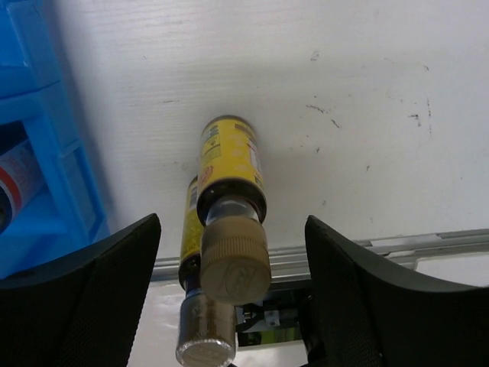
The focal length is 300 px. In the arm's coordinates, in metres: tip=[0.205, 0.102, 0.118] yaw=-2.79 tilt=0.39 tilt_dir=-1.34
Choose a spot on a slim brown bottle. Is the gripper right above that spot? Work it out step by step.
Slim brown bottle: pixel (229, 164)
Where the gripper would land: (231, 221)
Gap right in the image ≈ 0.000 m
Gap up in the image ≈ 0.019 m
Image right, in the arm's axes = (cos(yaw), sin(yaw)) = (cos(-2.79), sin(-2.79)) = (-0.939, -0.344)
Image up, in the arm's axes = (-sin(yaw), cos(yaw)) = (0.344, -0.939)
Move = gap right × image right + gap up × image up = 0.000 × (-0.939, -0.344) + 0.019 × (0.344, -0.939) = (0.007, -0.018) m
New position = tip + move = (0.205, 0.102) + (0.007, -0.018) = (0.212, 0.084) m
Distance to move = √(0.007² + (-0.018)²) = 0.019 m
Lined up (within 0.02 m)? 0.019 < 0.02, so yes
